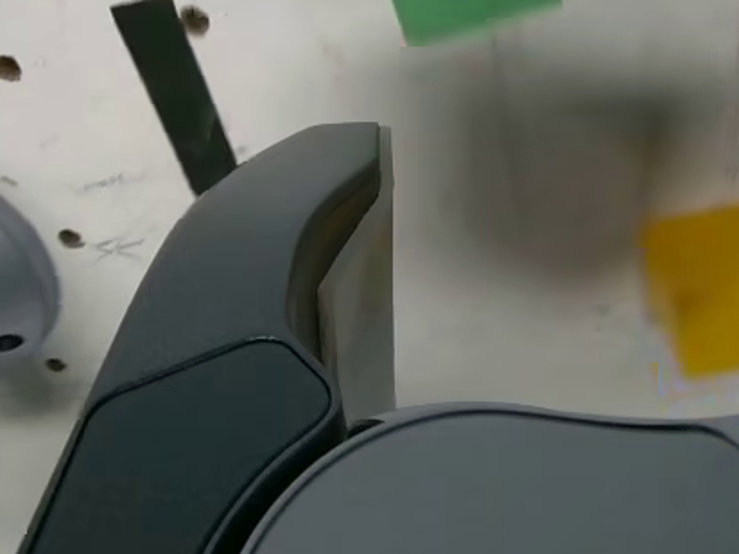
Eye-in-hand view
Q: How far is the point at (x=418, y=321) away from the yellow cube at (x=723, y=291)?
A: ~11.1 centimeters
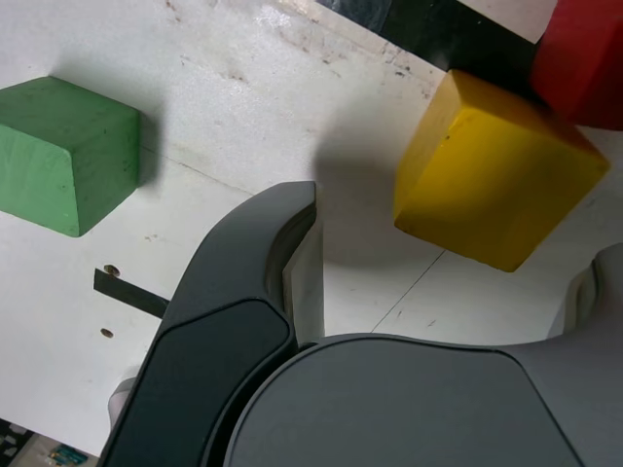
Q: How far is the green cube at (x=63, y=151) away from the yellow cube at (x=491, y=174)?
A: ~12.9 centimeters
